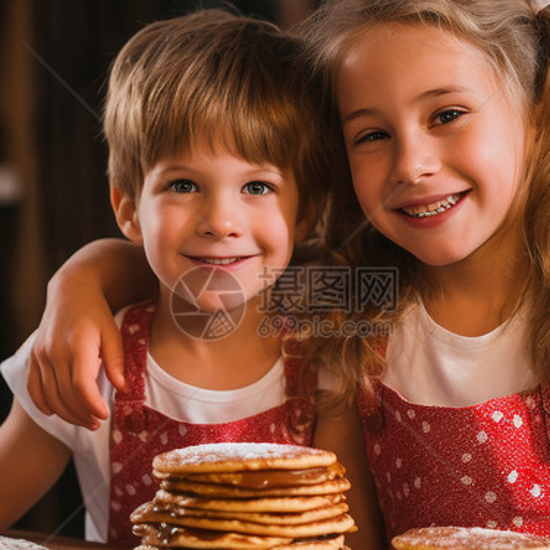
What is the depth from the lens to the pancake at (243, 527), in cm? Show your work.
Edge pixels: (131, 518), (353, 521)
Physical size across the line of sight ~ 15.8 cm
Apparent size = sqrt((353 - 131)**2 + (521 - 518)**2) = 222 px
Focal length ~ 1300 px
Depth = focal length * physical size / apparent size = 1300 * 15.8 / 222 = 92.5 cm
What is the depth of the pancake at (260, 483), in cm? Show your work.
Edge pixels: (158, 489), (347, 479)
Physical size across the line of sight ~ 13.6 cm
Apparent size = sqrt((347 - 158)**2 + (489 - 479)**2) = 189 px
Depth = focal length * physical size / apparent size = 1300 * 13.6 / 189 = 93.5 cm
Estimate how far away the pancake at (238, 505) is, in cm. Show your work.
Edge pixels: (154, 499), (343, 503)
Physical size across the line of sight ~ 13.4 cm
Apparent size = sqrt((343 - 154)**2 + (503 - 499)**2) = 189 px
Depth = focal length * physical size / apparent size = 1300 * 13.4 / 189 = 92.2 cm
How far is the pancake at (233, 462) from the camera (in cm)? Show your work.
Edge pixels: (152, 462), (333, 453)
Physical size across the line of sight ~ 13.3 cm
Apparent size = sqrt((333 - 152)**2 + (462 - 453)**2) = 181 px
Depth = focal length * physical size / apparent size = 1300 * 13.3 / 181 = 95.5 cm
